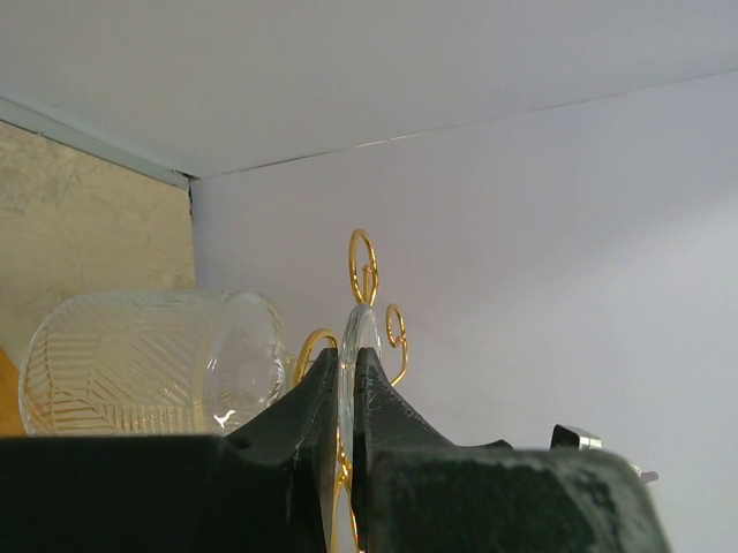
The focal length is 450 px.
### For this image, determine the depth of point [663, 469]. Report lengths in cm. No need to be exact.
~58 cm

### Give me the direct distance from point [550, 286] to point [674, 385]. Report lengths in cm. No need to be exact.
~20 cm

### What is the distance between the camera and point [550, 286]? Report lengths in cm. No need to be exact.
~62 cm

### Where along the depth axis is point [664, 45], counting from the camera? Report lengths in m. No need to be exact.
~0.49 m

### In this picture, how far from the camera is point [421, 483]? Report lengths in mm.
~31 mm

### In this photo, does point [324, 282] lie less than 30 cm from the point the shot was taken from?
no

